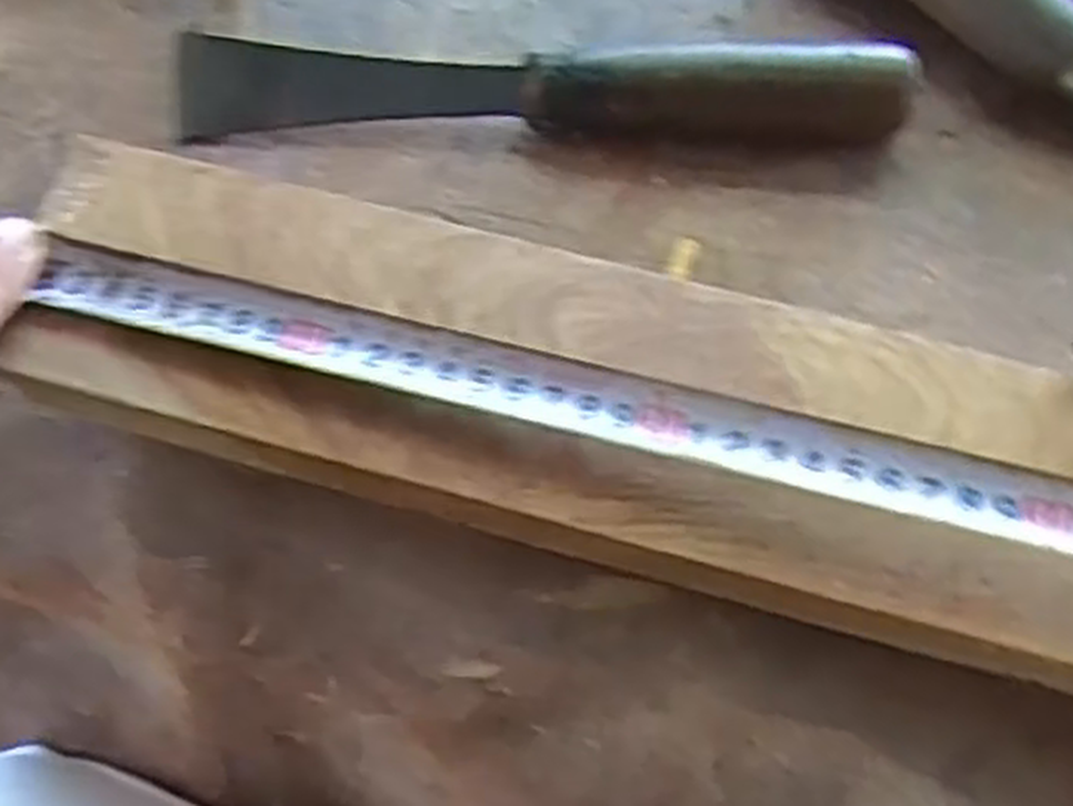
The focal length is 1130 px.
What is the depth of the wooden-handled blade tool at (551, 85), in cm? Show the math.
Edges: (177, 85), (915, 90)
Physical size parallel to the image plane ≈ 24.2 cm
Apparent size = √((915 - 177)² + (90 - 85)²) = 738 px
Distance = focal length · physical size / apparent size = 1130 · 24.2 / 738 = 37.1 cm
